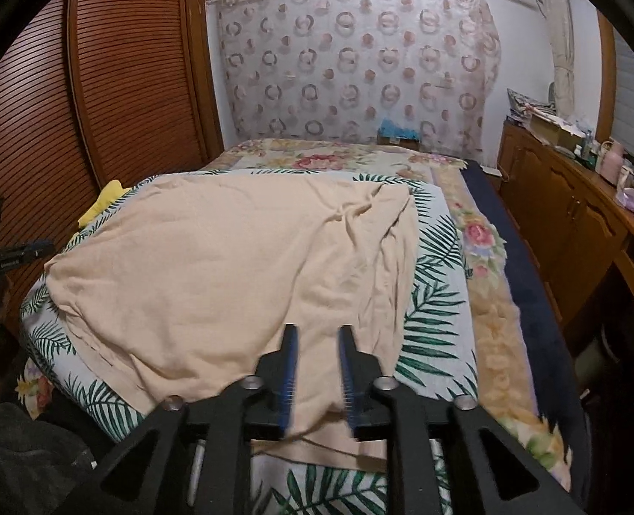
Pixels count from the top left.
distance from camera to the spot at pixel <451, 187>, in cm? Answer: 118.7 cm
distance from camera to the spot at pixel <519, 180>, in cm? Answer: 142.6 cm
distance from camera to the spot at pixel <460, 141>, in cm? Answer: 177.0 cm
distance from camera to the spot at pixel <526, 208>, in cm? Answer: 134.5 cm
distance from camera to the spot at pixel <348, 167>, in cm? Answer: 136.5 cm
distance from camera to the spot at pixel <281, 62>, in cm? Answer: 173.2 cm
